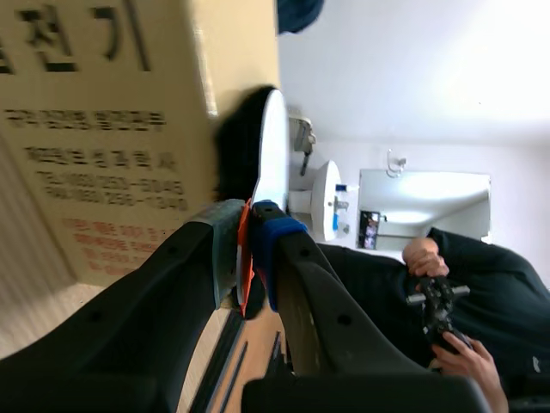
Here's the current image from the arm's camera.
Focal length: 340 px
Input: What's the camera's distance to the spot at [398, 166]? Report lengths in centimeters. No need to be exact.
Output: Its depth is about 241 centimeters.
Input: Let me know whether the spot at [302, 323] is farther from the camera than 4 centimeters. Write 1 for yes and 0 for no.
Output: 1
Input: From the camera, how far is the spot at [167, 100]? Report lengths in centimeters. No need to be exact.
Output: The depth is 11 centimeters.
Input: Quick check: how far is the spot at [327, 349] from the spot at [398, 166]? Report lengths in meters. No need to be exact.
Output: I get 2.52 meters.
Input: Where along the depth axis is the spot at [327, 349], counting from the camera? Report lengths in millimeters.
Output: About 59 millimeters.
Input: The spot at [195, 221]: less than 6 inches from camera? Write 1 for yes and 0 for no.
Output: 1
